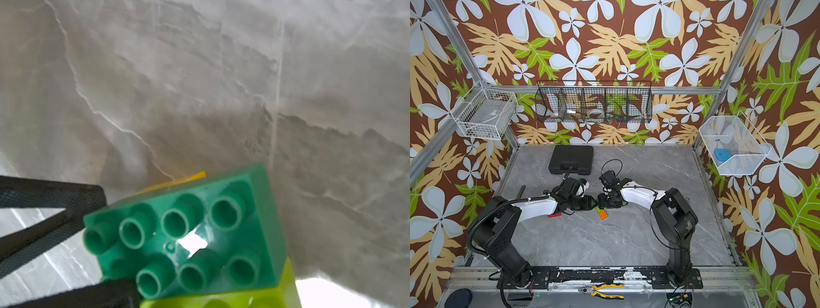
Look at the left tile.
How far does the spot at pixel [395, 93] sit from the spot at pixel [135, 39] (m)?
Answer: 0.105 m
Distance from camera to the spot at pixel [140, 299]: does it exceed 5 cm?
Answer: Yes
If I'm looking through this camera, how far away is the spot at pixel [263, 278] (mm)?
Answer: 76 mm
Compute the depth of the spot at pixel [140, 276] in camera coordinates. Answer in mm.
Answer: 88 mm
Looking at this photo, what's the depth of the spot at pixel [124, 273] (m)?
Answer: 0.095 m
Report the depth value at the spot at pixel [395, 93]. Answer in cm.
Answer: 8.9 cm
